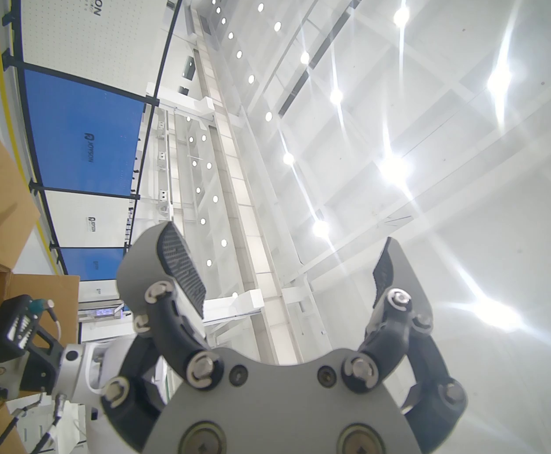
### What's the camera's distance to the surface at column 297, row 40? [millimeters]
4745

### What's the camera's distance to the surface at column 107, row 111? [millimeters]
1948

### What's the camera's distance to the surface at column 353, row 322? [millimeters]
3842

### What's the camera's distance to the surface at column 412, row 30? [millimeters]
3025

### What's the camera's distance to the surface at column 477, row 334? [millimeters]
2517

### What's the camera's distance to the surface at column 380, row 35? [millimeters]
3411

